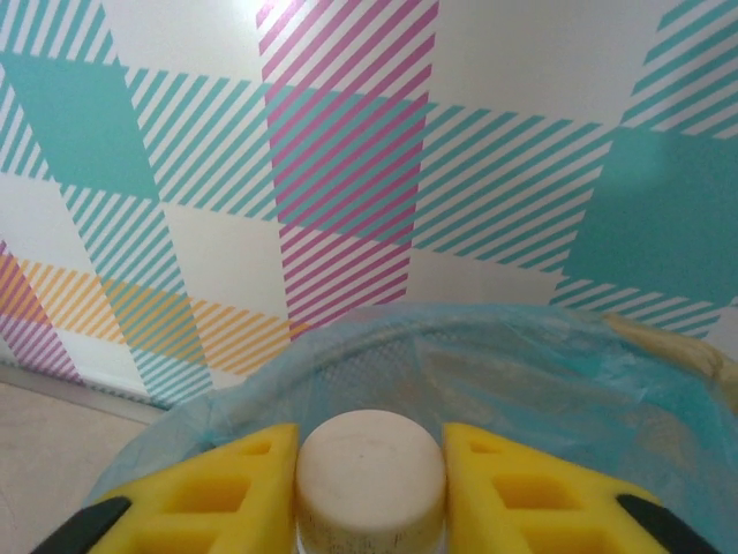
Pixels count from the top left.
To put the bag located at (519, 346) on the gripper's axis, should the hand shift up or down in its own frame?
You'd move down.

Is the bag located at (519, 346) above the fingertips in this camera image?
Yes.

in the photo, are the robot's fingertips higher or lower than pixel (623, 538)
The robot's fingertips are higher in the photo.

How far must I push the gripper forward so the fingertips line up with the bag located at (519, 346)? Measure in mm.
82 mm more.

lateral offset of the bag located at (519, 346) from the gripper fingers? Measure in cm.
From here, 6.0 cm right.

